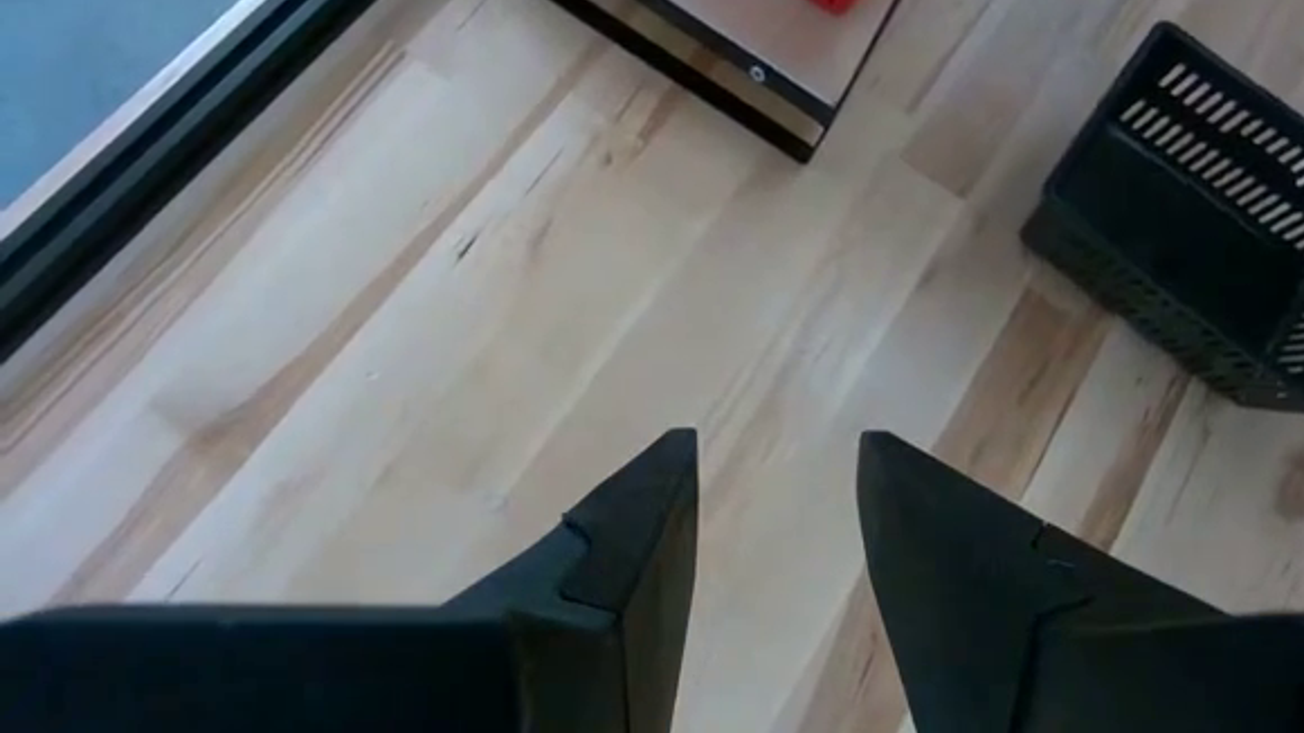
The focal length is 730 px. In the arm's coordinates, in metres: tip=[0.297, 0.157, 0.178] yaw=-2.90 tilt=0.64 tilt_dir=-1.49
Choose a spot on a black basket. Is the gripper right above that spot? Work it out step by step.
Black basket: at (1210, 207)
Going straight down, the gripper lands at: (695, 520)
Error right in the picture ≈ 0.258 m
Error up in the picture ≈ 0.153 m
Picture right, in the arm's axes = (cos(yaw), sin(yaw)) = (cos(-2.90), sin(-2.90)) = (-0.971, -0.239)
Picture up, in the arm's axes = (-sin(yaw), cos(yaw)) = (0.239, -0.971)
Move = error right × picture right + error up × picture up = 0.258 × (-0.971, -0.239) + 0.153 × (0.239, -0.971) = (-0.214, -0.210) m
Target = tip + move = (0.297, 0.157) + (-0.214, -0.210) = (0.083, -0.053) m
Distance to move = √((-0.214)² + (-0.210)²) = 0.300 m
Lined up (within 0.02 m)? 0.300 ≥ 0.02, so no
